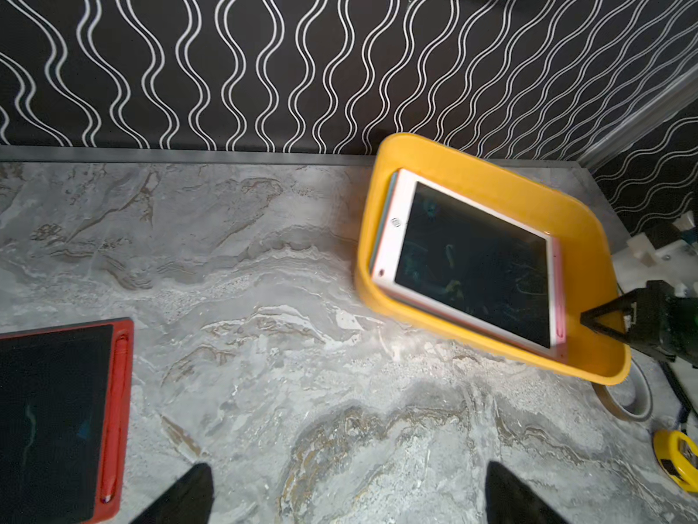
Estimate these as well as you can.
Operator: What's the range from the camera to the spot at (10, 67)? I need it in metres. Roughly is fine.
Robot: ~0.30 metres.
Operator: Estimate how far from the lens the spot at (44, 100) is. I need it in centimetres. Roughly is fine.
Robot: ~33 centimetres.
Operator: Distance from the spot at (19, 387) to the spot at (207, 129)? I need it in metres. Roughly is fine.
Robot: ~0.31 metres.
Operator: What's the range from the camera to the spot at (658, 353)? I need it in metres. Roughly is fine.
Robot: ~0.32 metres.
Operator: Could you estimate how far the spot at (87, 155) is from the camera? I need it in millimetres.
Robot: ~312 millimetres.
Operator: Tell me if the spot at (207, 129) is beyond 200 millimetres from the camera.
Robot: Yes.
